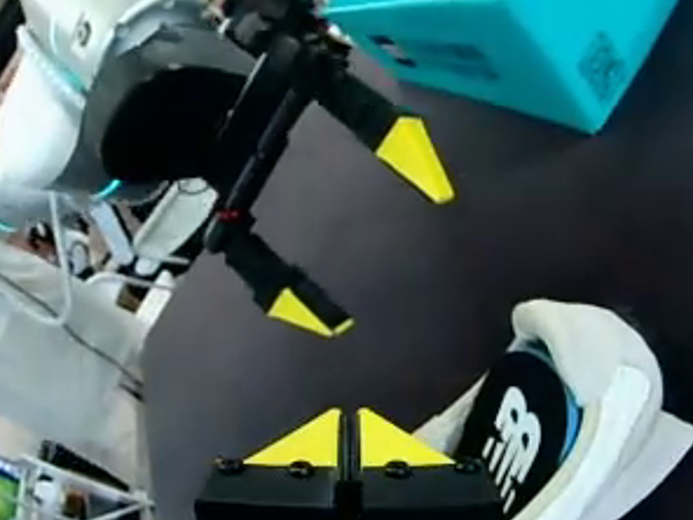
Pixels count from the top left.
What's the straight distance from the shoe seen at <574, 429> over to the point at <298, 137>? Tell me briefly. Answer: Best guess: 708 mm.
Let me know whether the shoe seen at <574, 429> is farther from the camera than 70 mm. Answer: yes
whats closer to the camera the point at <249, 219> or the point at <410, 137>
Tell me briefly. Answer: The point at <410, 137> is closer to the camera.
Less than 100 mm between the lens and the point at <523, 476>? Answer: no
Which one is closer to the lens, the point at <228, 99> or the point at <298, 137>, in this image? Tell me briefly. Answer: The point at <228, 99>, I think.
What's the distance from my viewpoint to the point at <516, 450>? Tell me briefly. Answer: About 196 mm.
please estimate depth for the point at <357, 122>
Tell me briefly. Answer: I'd estimate 216 mm.
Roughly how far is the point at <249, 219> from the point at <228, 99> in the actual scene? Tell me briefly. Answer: Roughly 75 mm.
